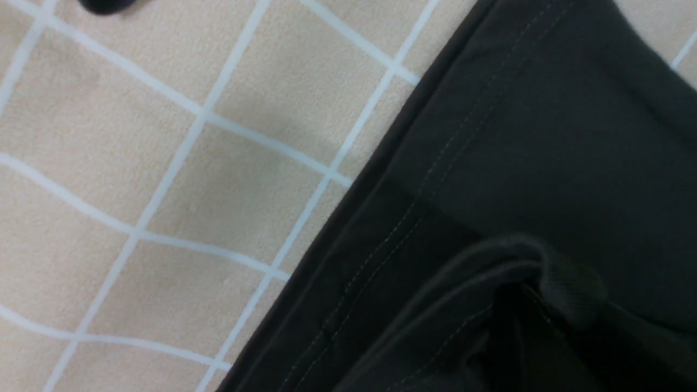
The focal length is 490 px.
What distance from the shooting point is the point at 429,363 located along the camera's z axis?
19.0 centimetres

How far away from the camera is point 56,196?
142 millimetres

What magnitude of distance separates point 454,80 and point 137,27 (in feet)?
0.31

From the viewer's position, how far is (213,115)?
146mm

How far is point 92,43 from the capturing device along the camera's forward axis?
5.17 inches

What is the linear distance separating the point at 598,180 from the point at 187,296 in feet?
0.51

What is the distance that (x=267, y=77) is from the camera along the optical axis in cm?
14.6

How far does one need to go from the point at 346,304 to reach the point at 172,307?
0.195 feet

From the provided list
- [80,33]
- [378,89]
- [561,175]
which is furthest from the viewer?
[561,175]

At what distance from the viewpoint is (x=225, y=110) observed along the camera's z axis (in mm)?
147

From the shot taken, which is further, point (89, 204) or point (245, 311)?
point (245, 311)

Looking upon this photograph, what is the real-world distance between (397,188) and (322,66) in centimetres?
4.8

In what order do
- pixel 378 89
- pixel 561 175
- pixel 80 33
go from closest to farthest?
pixel 80 33 < pixel 378 89 < pixel 561 175

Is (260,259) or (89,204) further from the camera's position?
(260,259)

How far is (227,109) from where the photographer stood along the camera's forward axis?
0.481 feet

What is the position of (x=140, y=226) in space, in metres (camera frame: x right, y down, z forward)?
(-0.064, 0.008, 0.151)

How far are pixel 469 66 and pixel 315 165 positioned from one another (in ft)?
0.20

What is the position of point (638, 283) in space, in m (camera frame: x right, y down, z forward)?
(0.121, 0.035, 0.208)

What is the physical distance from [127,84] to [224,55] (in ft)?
0.09

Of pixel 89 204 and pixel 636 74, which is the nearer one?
pixel 89 204

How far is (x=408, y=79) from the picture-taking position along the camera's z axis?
0.521 ft

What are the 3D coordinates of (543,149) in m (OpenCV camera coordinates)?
(0.070, -0.019, 0.179)

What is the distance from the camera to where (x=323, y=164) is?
0.528 ft
